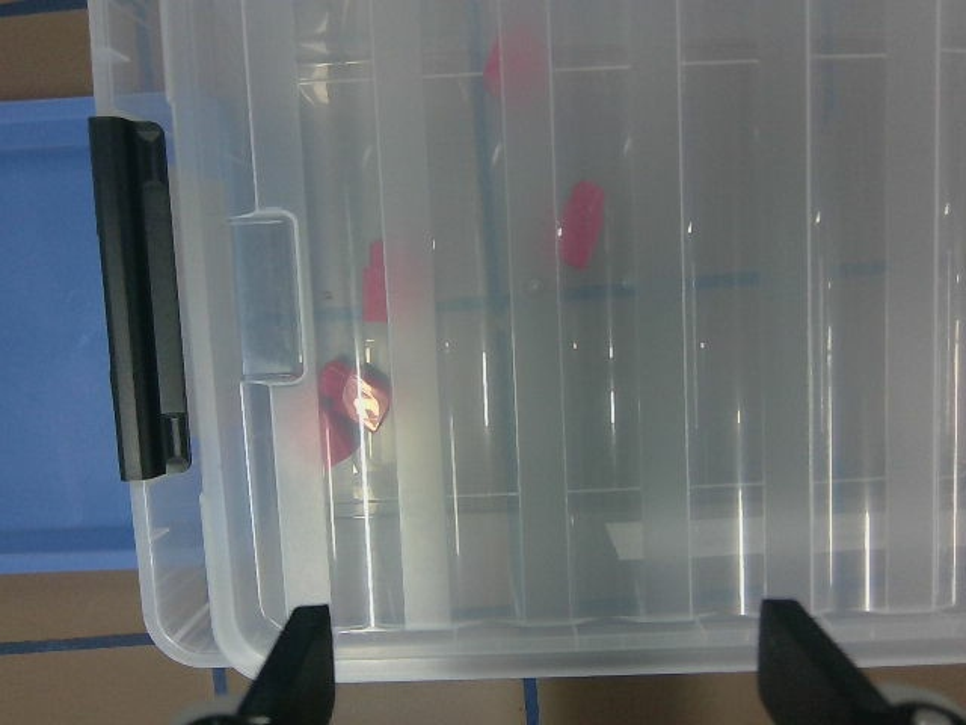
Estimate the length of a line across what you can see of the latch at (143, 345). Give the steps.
Physical span ~ 17.0 cm
Edges: (124, 118), (155, 478)
Span in the image = sqrt((155 - 124)**2 + (478 - 118)**2) = 361 px
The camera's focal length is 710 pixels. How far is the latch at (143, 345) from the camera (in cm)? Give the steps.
Distance from the camera = focal length * physical span / span in the image = 710 * 17.0 / 361 = 33.4 cm
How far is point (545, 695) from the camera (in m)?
0.517
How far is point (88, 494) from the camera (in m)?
0.519
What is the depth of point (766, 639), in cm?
14.4
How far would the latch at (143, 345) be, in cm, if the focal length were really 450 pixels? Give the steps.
Distance from the camera = focal length * physical span / span in the image = 450 * 17.0 / 361 = 21.2 cm
